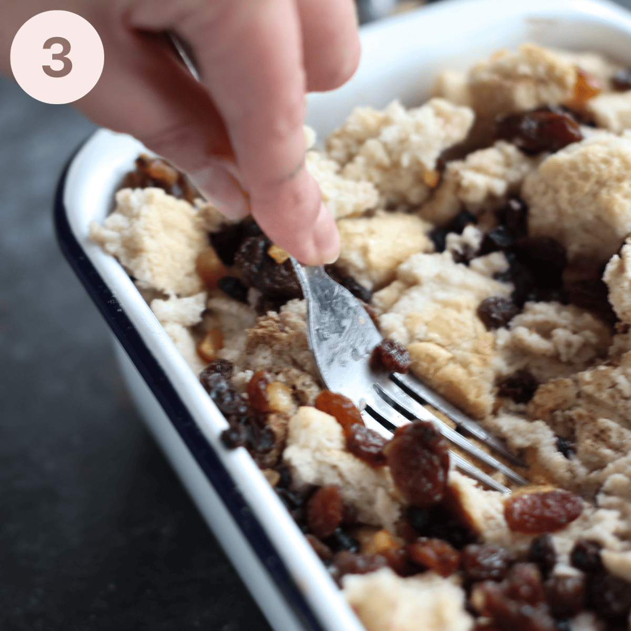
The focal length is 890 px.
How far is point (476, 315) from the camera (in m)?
0.215
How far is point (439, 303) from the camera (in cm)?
21.5
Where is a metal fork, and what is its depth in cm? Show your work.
Position in the image: (382, 391)
Endpoints: (291, 262), (509, 491)
Span in pixels = √((509 − 291)² + (491 − 262)²) = 316 px
True span ≈ 7.2 cm
Depth = focal length × true span ÷ span in pixels = 890 × 7.2 ÷ 316 = 20.3 cm
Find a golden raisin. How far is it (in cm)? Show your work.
Position in the image: (542, 511)
Endpoints: (504, 516), (582, 505)
Span in pixels = √((582 − 504)² + (516 − 505)²) = 79 px
True span ≈ 1.6 cm
Depth = focal length × true span ÷ span in pixels = 890 × 1.6 ÷ 79 = 18.0 cm
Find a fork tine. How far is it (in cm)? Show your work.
Position in the image: (444, 428)
Endpoints: (375, 384), (524, 483)
Span in pixels = √((524 − 375)² + (483 − 384)²) = 179 px
True span ≈ 4.1 cm
Depth = focal length × true span ÷ span in pixels = 890 × 4.1 ÷ 179 = 20.4 cm
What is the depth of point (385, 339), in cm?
20.9
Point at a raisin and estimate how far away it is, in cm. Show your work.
Position in the image: (419, 462)
Endpoints: (413, 422), (425, 506)
Span in pixels = √((425 − 413)² + (506 − 422)²) = 85 px
True span ≈ 1.7 cm
Depth = focal length × true span ÷ span in pixels = 890 × 1.7 ÷ 85 = 17.8 cm
